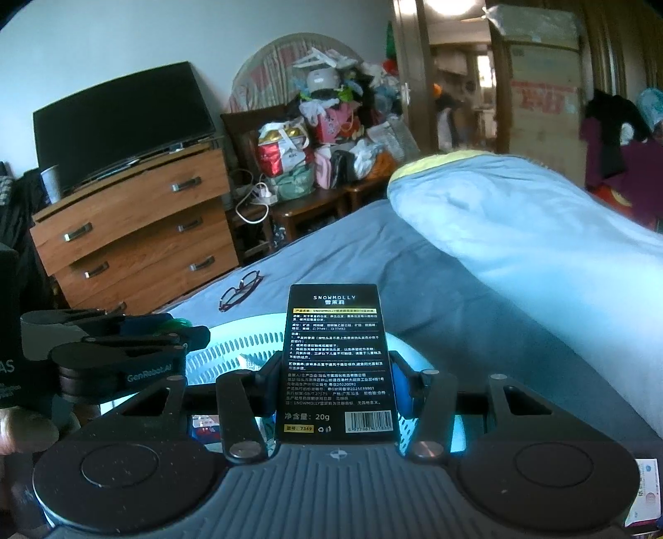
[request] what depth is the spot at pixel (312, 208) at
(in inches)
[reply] 57.6 in.
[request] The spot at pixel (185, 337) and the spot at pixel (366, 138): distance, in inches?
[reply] 72.9 in.
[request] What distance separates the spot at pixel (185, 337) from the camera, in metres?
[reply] 0.217 m.
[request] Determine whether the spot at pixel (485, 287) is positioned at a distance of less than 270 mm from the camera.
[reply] No.
